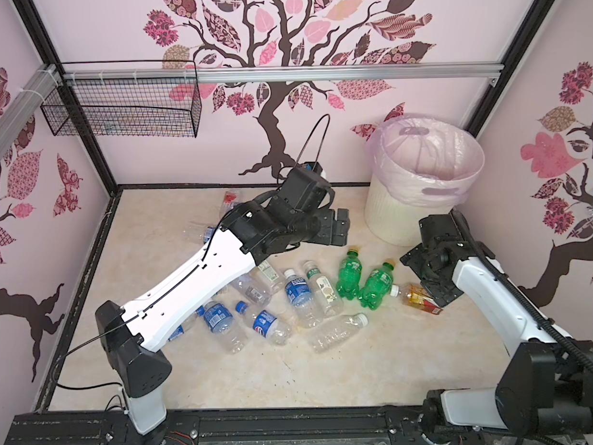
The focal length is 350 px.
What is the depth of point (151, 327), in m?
0.43
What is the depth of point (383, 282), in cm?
93.0
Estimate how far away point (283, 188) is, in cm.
52.4
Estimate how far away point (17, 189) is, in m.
0.80
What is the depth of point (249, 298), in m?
0.92
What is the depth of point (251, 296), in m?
0.92
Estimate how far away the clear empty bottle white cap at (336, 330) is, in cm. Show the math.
Real size ≈ 17.4 cm
Opposite edges: (307, 347), (364, 313)
Size in pixels = √((364 − 307)² + (347 − 313)²) = 66 px
Distance = focal length × real size ÷ size in pixels = 350 × 17.4 ÷ 66 = 92.3 cm
